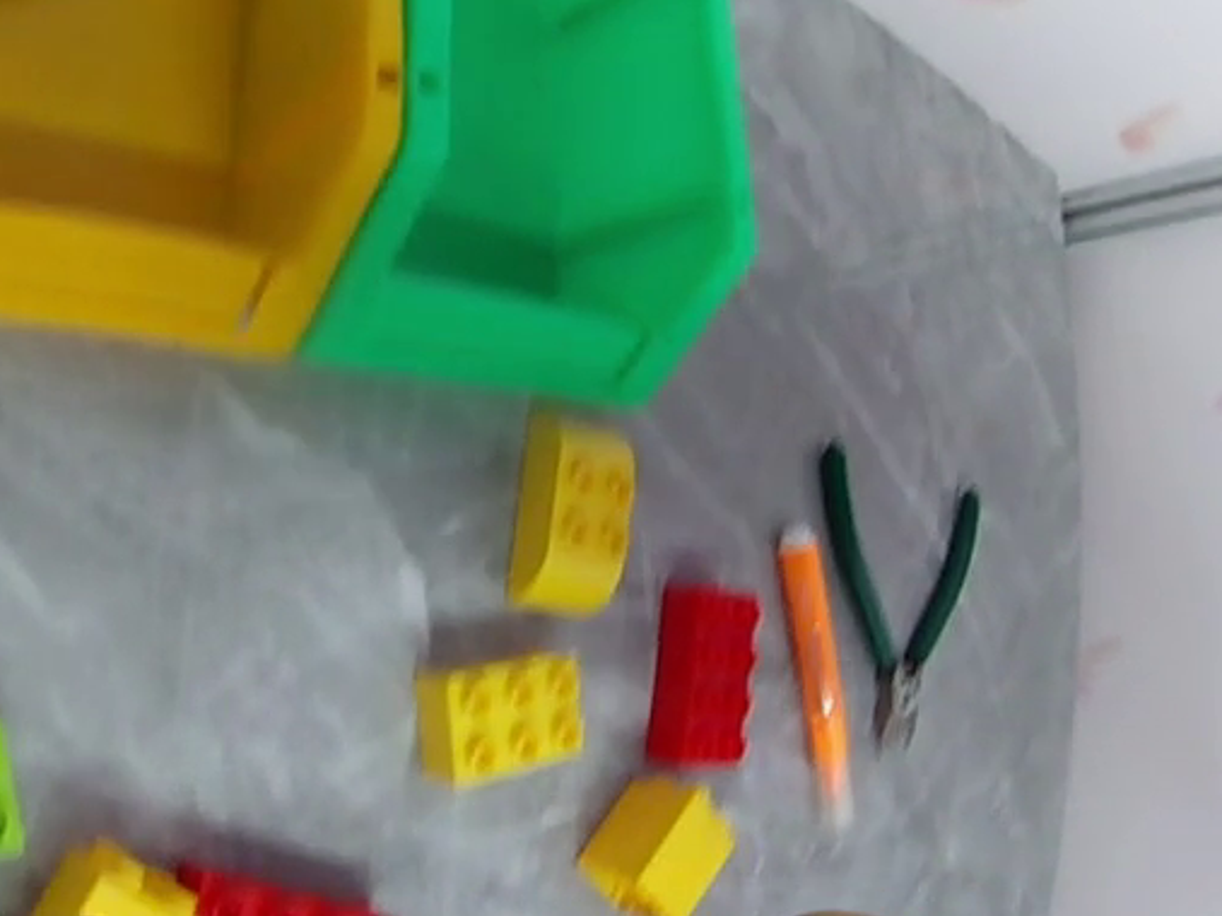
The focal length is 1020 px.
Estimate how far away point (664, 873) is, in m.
0.31
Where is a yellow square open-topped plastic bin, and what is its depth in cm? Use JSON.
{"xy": [109, 78], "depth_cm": 25.4}
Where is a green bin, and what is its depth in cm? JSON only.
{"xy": [565, 126], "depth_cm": 33.9}
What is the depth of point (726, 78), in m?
0.29
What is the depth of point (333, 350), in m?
0.26
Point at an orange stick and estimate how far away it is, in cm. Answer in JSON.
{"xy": [813, 668], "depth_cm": 39.5}
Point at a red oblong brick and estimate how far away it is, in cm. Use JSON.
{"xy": [702, 671], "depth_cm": 34.5}
